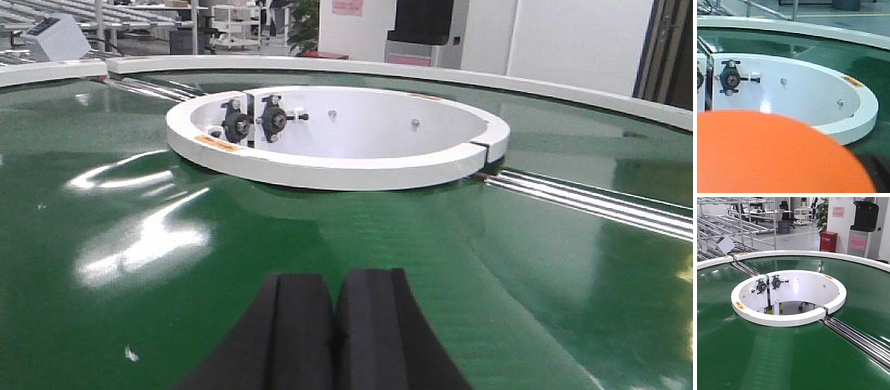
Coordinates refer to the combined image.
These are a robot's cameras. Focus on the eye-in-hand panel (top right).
Question: Which of pixel <799, 181> and pixel <809, 118> is at the front, depth-wise?
Answer: Pixel <799, 181>.

Question: Which of pixel <837, 51> and pixel <731, 129> is at the front, depth-wise?
Answer: Pixel <731, 129>.

Question: Which of pixel <850, 49> and pixel <726, 55> is at the front, depth-wise?
Answer: Pixel <726, 55>.

